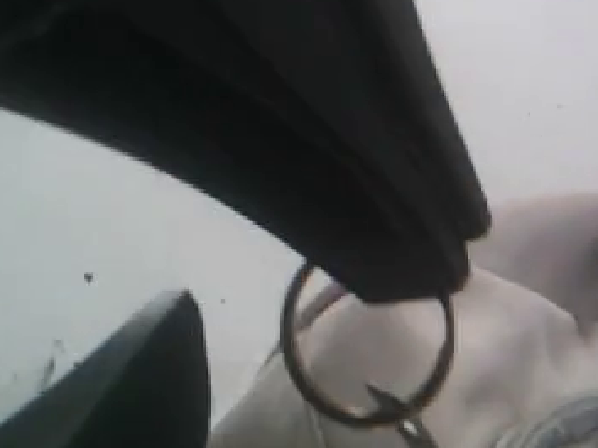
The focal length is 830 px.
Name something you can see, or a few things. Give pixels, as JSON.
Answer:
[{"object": "metal pull ring", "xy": [367, 350]}]

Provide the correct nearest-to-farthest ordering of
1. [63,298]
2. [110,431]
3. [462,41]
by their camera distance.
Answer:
[110,431], [63,298], [462,41]

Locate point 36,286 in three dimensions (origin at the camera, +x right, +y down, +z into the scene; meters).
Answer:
(-0.117, 0.027, 0.398)

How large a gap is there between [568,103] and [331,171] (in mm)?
469

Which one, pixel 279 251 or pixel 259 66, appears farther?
pixel 279 251

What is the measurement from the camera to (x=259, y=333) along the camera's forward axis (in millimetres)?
400

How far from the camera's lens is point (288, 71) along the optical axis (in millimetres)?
98

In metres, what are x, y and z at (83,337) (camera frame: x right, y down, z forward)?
(-0.093, 0.048, 0.386)

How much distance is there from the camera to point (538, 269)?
280 mm

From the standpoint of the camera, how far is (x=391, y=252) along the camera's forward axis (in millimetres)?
121

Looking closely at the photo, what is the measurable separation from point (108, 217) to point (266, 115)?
1.097 ft

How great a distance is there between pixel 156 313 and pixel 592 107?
1.594 ft

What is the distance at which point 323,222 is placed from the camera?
117mm

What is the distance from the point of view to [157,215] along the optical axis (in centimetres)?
43.0

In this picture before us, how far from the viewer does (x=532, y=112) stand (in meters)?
0.527

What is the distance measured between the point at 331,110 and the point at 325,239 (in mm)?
23

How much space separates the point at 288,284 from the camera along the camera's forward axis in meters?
0.418

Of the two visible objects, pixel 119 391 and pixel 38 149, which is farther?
pixel 38 149
